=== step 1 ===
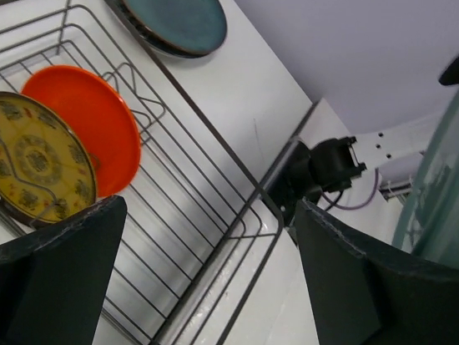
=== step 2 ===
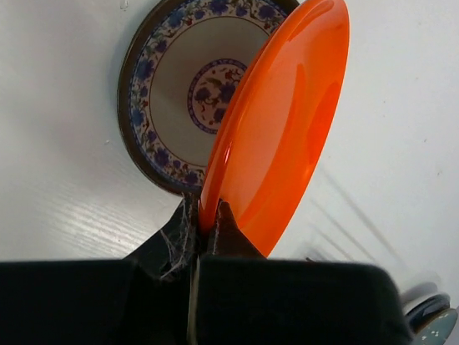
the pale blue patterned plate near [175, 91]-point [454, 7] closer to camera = pale blue patterned plate near [175, 91]
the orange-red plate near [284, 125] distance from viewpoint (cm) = 19.4
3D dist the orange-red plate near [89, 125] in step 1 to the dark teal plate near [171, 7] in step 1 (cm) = 32.5
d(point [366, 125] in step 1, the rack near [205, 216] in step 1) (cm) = 53.1
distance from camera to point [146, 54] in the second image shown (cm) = 18.6
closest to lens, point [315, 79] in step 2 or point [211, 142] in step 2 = point [315, 79] in step 2
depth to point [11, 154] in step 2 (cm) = 18.2
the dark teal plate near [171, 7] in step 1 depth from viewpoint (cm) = 56.3
